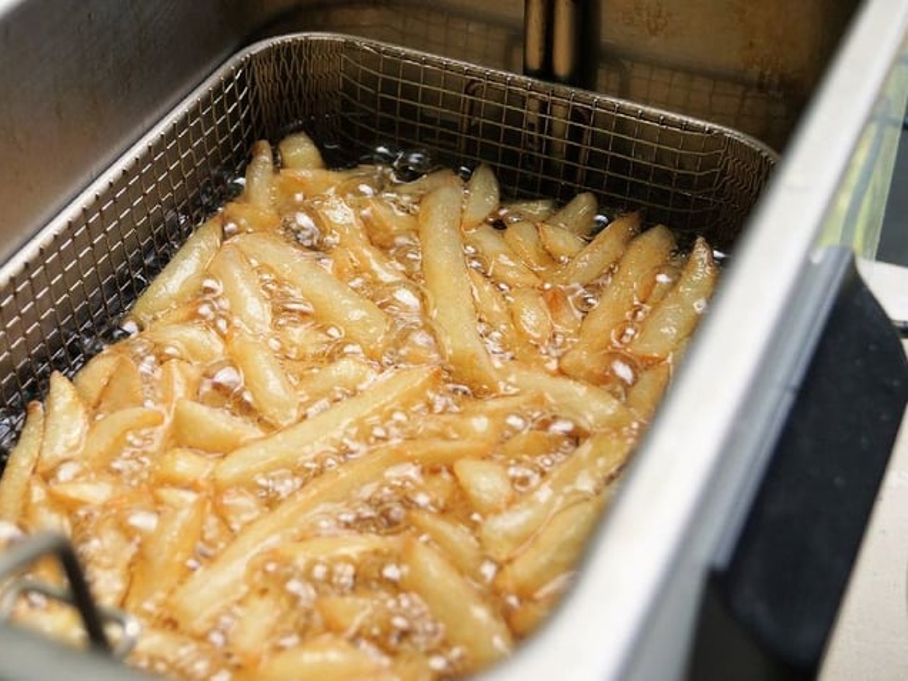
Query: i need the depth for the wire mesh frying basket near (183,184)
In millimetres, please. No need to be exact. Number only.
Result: 573
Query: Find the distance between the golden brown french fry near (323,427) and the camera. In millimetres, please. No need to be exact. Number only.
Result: 485
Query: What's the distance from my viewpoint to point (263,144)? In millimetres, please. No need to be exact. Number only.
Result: 580
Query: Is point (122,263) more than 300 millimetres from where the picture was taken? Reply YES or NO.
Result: YES
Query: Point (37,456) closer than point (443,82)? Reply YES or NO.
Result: YES
